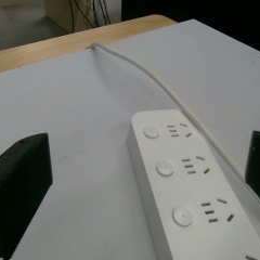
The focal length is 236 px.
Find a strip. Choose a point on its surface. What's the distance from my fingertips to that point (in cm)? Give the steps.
Where the fingertips would meet: at (143, 145), depth ≈ 11.4 cm
Strip: at (186, 184), depth ≈ 18.9 cm
Forward = object depth − fingertip depth = 18.9 − 11.4 = 7.5 cm
Right of the fingertips ≈ 4.1 cm
Down from the fingertips ≈ 3.6 cm
Total distance = √(forward² + right² + down²) = √(7.5² + 4.1² + 3.6²) = 9.3 cm
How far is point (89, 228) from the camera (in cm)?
18.7
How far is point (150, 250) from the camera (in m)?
0.180
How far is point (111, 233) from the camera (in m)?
0.186
